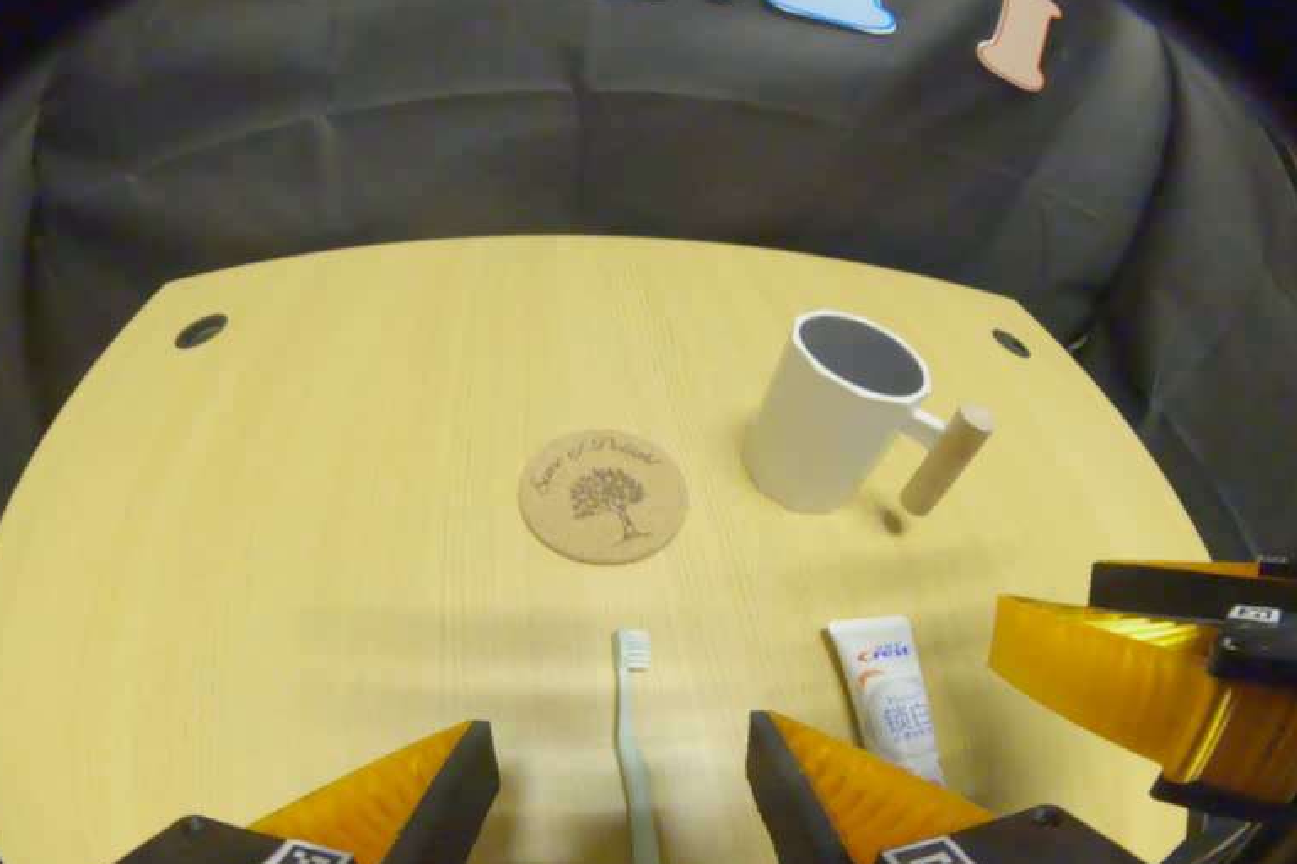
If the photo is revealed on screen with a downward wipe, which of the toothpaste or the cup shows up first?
the cup
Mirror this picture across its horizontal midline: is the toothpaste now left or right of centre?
right
